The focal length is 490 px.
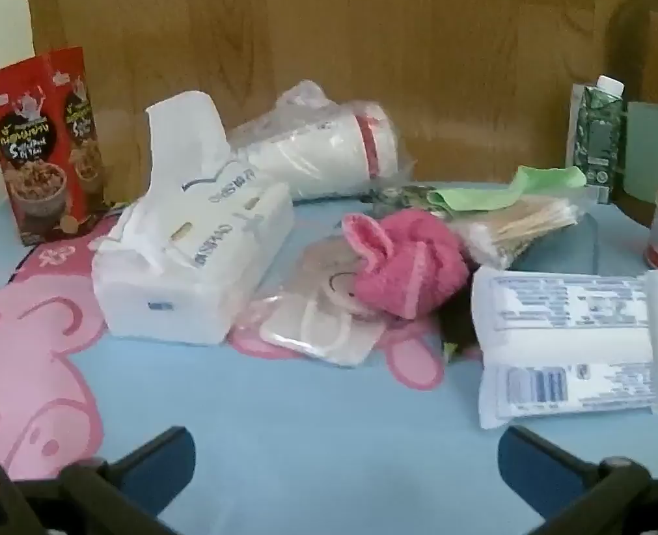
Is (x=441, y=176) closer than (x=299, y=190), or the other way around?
(x=299, y=190)

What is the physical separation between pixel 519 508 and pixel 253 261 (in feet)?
0.662

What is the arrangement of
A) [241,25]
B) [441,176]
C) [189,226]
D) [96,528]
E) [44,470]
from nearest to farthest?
[96,528]
[44,470]
[189,226]
[241,25]
[441,176]

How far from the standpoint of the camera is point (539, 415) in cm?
21.0

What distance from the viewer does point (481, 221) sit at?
0.284 m

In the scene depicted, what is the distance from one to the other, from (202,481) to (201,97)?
0.799 feet

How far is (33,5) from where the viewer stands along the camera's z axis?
440 millimetres

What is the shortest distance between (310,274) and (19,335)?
0.721ft

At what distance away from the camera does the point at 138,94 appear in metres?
0.502

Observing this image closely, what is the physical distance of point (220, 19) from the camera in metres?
0.452

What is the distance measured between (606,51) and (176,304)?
48.1 centimetres

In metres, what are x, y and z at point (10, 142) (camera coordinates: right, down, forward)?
(-0.288, -0.119, 0.358)

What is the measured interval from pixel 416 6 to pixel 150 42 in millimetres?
285

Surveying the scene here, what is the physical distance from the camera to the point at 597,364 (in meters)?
0.217

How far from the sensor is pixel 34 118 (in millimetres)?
355

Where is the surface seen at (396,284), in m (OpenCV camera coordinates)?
(0.034, 0.009, 0.243)

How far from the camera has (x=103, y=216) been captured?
466mm

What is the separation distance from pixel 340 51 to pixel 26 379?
0.406 metres

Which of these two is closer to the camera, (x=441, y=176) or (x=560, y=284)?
(x=560, y=284)

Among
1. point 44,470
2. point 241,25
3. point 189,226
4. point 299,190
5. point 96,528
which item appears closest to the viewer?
point 96,528

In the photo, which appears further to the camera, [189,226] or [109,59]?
[109,59]

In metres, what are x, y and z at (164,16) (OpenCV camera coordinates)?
(-0.179, -0.275, 0.452)

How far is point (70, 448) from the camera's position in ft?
0.691
